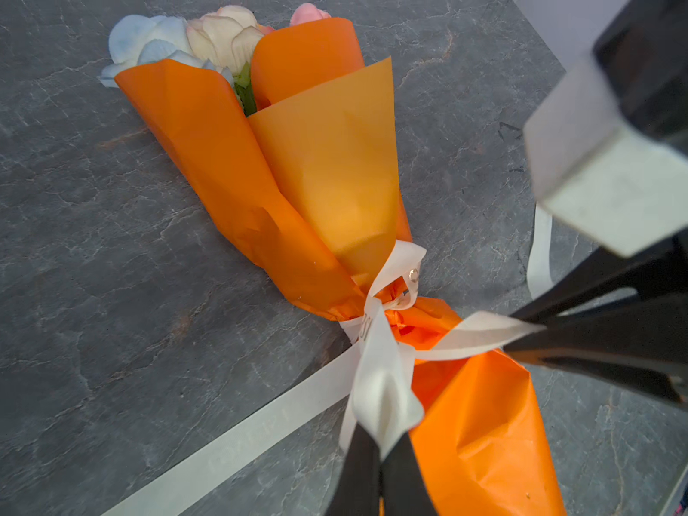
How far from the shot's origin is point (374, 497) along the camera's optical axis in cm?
6.2

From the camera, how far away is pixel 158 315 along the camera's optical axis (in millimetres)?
239

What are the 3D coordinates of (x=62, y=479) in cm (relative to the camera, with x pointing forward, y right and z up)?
(20.0, -17.1, -12.7)

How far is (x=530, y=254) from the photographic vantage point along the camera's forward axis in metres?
0.328

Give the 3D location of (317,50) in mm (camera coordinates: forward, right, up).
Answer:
(252, -22, 167)

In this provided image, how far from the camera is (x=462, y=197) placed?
0.337 metres

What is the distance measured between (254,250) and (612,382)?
230 mm

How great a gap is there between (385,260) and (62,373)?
0.229 metres

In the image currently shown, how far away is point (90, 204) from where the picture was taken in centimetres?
25.8

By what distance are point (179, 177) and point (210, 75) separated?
94 millimetres

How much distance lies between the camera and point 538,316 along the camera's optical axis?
128mm

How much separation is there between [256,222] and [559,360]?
0.196 m

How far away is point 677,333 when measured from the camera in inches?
3.13

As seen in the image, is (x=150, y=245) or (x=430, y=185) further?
(x=430, y=185)

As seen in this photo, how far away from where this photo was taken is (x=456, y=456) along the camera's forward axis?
0.175 m

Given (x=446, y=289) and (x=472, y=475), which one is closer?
(x=472, y=475)

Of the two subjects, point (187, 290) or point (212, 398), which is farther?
point (187, 290)

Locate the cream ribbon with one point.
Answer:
(383, 384)
